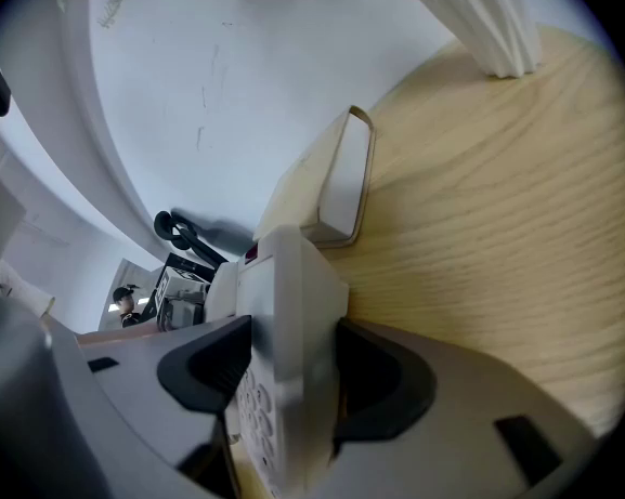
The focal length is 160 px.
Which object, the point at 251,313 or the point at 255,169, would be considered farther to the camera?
the point at 255,169

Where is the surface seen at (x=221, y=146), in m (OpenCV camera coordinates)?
(-0.199, -0.228, 0.289)

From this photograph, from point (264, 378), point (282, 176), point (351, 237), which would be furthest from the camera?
point (282, 176)

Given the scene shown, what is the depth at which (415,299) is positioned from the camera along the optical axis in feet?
0.28

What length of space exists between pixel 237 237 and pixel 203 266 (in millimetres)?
1072

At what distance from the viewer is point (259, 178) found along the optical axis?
1.206 feet

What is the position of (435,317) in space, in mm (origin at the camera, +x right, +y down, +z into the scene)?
(63, 35, 71)

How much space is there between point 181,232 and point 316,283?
66.7cm

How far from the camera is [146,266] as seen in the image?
197.3 centimetres

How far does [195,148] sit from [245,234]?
454mm

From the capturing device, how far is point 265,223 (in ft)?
0.79

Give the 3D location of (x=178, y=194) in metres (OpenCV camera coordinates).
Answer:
(-0.519, -0.211, 0.493)

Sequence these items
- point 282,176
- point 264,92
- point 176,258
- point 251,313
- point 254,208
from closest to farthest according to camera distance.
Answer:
point 251,313 → point 264,92 → point 282,176 → point 254,208 → point 176,258

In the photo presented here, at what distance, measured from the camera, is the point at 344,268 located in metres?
0.14

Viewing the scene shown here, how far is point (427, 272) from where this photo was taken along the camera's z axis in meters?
0.08

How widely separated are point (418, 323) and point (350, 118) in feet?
0.64

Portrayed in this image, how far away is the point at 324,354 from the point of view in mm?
81

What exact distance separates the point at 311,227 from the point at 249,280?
0.210ft

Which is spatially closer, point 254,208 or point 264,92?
point 264,92

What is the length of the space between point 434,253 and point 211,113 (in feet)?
1.27

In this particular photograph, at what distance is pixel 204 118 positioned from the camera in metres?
0.22

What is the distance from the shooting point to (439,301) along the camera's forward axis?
0.07 metres

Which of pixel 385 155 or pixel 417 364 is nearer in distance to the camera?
pixel 417 364
